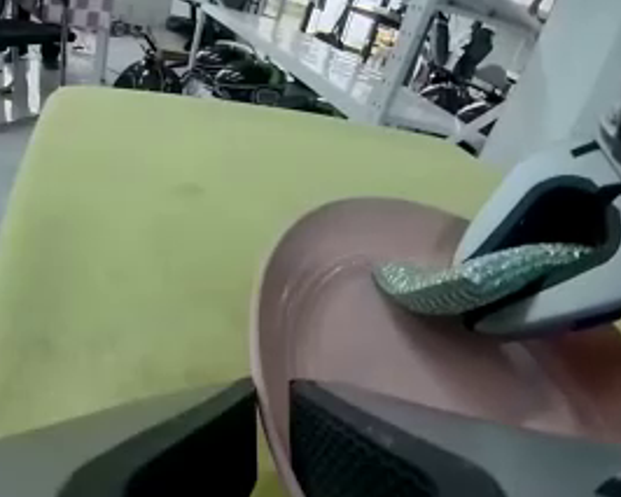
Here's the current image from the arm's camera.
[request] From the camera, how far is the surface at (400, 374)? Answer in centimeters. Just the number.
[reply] 15.3
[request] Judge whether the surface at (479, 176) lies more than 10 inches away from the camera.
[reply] yes
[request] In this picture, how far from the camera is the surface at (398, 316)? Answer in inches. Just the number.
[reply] 6.6
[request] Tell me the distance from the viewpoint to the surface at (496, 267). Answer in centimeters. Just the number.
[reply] 15.3
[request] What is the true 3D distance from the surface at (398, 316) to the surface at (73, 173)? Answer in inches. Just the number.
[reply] 8.4
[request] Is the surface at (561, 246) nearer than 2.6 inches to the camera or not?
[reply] no
